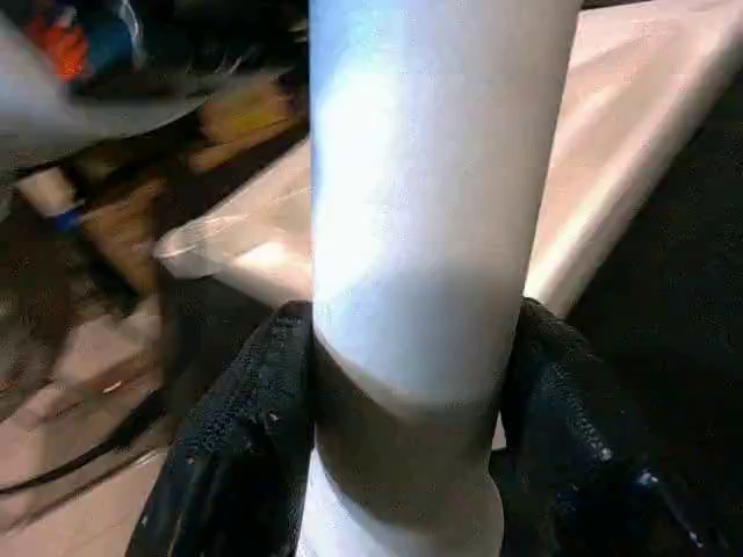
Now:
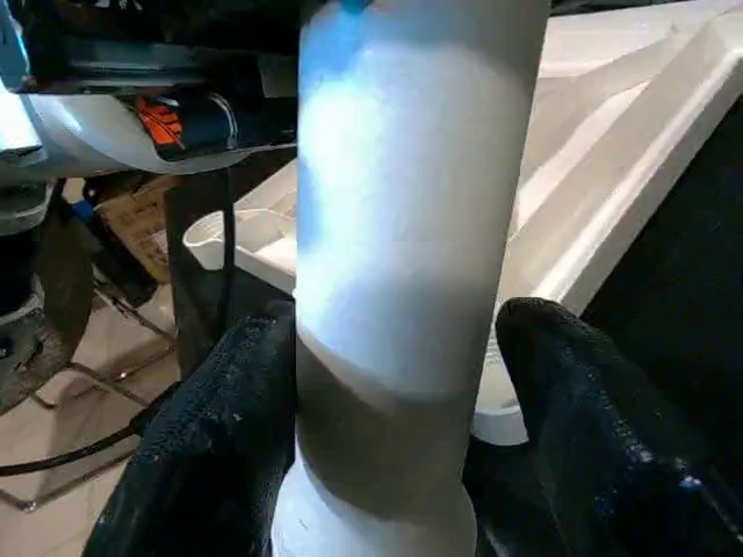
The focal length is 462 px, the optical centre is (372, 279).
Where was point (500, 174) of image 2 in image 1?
moved
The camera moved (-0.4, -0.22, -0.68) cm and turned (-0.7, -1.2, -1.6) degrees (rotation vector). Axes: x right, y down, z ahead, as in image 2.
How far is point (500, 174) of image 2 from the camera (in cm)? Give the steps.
Same point in image 1: it moved, so can't triangulate
Depth by eye ≈ 7.5 cm
